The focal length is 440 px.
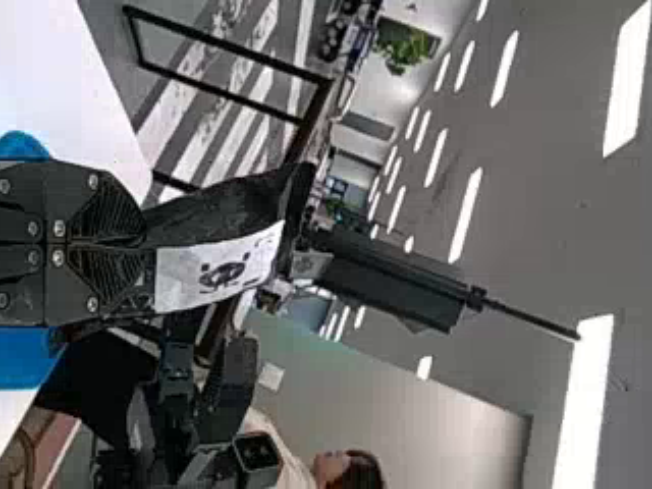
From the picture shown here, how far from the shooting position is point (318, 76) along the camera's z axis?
5.898 feet

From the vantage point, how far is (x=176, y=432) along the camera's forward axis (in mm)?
332

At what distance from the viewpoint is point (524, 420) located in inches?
97.72

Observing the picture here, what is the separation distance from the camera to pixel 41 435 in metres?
1.63

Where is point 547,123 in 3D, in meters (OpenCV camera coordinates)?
(2.017, -1.117, 4.221)

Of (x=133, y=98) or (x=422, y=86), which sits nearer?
(x=133, y=98)

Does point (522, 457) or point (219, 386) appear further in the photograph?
point (522, 457)

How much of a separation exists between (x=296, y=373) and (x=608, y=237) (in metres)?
2.00

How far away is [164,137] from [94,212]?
2.80 metres

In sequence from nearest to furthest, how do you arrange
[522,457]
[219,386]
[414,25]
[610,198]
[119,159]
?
[219,386]
[119,159]
[522,457]
[610,198]
[414,25]

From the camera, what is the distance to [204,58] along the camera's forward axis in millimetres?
2872

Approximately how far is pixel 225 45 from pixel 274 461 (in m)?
1.77

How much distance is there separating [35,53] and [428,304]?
1819mm

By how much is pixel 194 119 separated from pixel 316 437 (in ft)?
7.47

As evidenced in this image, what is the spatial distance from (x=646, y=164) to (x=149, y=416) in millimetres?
3144

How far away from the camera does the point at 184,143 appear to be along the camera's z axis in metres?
3.08

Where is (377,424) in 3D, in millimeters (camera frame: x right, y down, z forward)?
(269, 954, 2361)

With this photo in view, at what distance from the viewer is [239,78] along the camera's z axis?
3.80 metres

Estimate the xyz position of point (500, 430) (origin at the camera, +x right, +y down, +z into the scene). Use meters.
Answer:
(0.922, 0.996, 2.435)

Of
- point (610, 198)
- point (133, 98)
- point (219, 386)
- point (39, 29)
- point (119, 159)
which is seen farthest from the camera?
point (610, 198)

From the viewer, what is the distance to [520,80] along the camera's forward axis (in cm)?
536.3

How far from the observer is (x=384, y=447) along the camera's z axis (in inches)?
91.17

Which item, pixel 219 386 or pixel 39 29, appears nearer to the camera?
pixel 219 386
